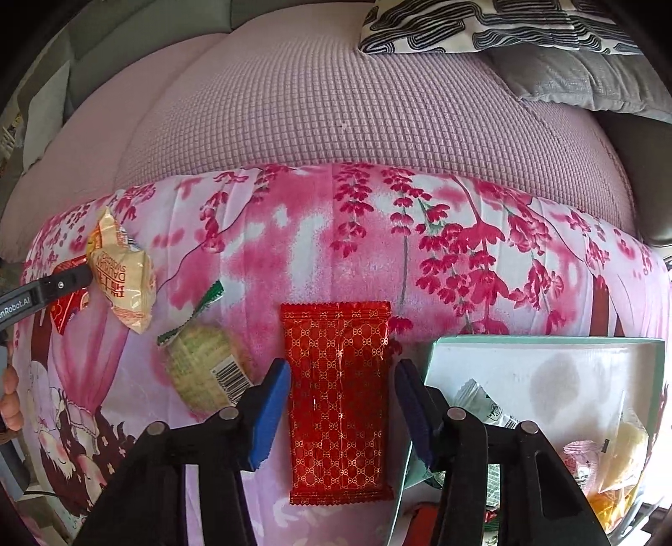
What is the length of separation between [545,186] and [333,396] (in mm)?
240

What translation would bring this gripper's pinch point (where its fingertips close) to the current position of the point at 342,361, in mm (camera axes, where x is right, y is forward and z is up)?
(0, 5, 2)

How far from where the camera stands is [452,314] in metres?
0.139

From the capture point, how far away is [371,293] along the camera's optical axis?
5.62 inches

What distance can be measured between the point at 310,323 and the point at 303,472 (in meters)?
0.087

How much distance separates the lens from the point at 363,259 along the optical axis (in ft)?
0.478

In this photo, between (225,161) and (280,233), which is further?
(225,161)

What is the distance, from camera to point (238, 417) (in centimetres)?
7.1

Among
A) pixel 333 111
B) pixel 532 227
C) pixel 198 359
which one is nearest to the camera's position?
pixel 198 359

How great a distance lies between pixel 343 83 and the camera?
17.5cm

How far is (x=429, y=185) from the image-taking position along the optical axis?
15.6cm

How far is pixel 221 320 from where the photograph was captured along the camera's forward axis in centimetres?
14.6

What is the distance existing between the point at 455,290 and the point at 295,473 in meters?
0.140

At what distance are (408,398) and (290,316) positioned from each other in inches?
3.08

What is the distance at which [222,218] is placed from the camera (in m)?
0.159

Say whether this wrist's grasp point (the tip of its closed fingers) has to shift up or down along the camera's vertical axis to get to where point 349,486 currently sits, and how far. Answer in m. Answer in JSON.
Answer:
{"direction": "down", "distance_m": 0.071}

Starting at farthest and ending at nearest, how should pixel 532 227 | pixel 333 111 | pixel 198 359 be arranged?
pixel 333 111, pixel 532 227, pixel 198 359

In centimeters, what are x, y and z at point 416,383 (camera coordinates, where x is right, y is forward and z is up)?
(2.9, 9.2, -3.3)

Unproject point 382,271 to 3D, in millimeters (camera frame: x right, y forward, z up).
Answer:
(24, 144, 14)

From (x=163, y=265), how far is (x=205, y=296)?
58 mm

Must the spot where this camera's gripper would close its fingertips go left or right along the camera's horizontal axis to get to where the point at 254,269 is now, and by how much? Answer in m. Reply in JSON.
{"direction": "left", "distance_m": 0.054}

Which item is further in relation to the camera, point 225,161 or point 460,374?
point 225,161

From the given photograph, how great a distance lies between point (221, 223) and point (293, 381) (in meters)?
0.114

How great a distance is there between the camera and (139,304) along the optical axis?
5.23 inches

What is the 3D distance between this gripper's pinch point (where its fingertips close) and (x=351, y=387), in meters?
0.013

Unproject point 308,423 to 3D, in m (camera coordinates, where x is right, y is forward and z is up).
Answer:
(-0.017, 0.127, -0.068)

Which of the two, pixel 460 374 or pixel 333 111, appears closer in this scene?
pixel 460 374
